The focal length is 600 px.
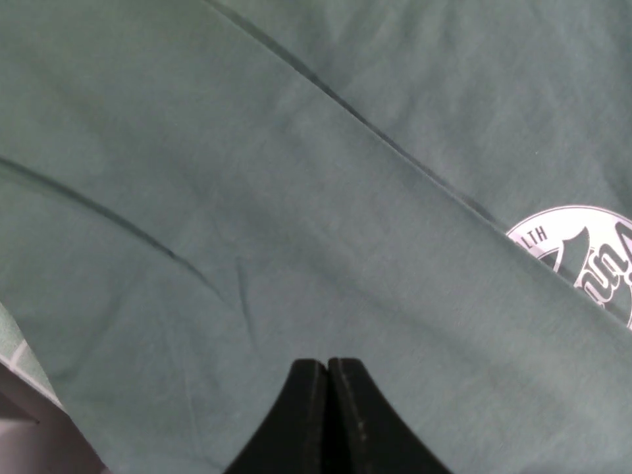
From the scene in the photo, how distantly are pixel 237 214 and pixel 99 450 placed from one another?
122 mm

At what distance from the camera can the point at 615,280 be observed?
0.845 feet

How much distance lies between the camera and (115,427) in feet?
0.865

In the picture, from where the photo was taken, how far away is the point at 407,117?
259 millimetres

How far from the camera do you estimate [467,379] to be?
10.23 inches

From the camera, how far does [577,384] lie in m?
0.259

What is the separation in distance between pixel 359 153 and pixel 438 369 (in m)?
0.100

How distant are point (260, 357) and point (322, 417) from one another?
0.173 meters

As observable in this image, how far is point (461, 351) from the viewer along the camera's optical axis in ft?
0.851

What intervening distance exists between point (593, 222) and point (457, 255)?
59 millimetres

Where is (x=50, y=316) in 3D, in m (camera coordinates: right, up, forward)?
(-0.118, -0.035, 0.264)

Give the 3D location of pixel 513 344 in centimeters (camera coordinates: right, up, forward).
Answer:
(8.5, -4.7, 25.9)

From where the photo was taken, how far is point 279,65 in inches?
10.19

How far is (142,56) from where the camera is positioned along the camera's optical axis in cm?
26.2

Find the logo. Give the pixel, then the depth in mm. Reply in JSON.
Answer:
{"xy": [610, 276], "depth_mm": 257}
